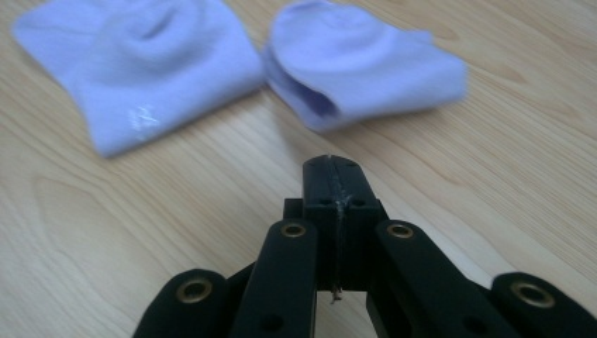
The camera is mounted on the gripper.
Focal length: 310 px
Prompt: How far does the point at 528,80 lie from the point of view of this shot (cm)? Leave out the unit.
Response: 19.3

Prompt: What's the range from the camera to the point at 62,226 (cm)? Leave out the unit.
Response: 12.5

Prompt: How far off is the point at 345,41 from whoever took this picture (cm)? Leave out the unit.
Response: 15.0

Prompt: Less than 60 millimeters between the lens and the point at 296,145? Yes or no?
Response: no

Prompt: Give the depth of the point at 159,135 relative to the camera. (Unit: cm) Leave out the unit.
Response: 14.5

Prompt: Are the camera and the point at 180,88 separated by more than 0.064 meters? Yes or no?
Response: yes

